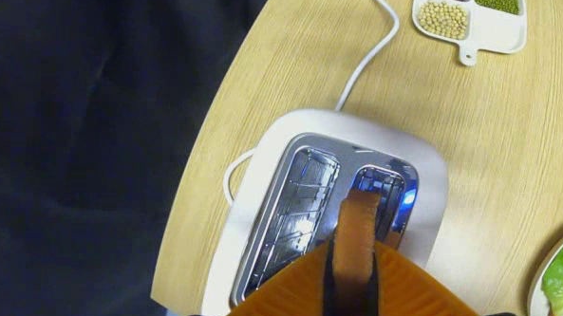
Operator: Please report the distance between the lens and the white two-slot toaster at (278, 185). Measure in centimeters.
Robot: 20.4 cm
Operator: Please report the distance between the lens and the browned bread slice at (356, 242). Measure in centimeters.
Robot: 12.0 cm
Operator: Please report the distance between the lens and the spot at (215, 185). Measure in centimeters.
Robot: 40.9 cm
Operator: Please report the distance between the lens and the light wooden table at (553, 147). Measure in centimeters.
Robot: 26.6 cm
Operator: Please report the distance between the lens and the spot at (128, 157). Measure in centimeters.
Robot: 67.1 cm
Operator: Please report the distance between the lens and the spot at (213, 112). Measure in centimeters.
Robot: 42.5 cm
